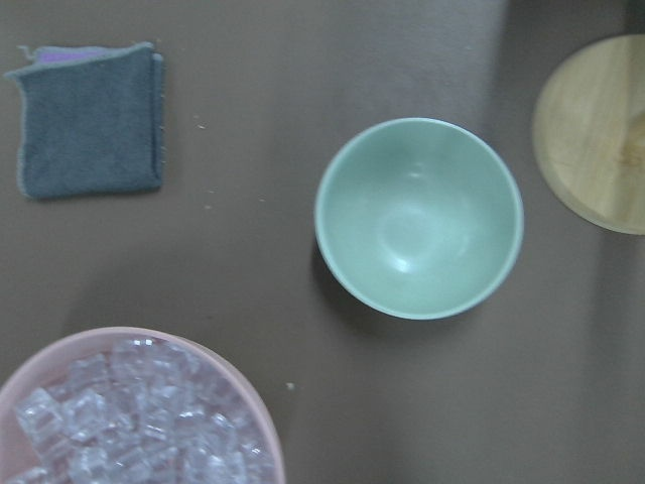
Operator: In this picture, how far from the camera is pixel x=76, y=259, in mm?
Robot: 394
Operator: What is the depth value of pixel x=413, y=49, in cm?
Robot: 37.8
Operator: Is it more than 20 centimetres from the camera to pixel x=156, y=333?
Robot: Yes.
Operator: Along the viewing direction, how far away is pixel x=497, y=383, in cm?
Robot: 34.8
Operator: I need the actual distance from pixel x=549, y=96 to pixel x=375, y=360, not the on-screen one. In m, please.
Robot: 0.244
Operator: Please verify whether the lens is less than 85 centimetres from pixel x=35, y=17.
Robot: Yes.
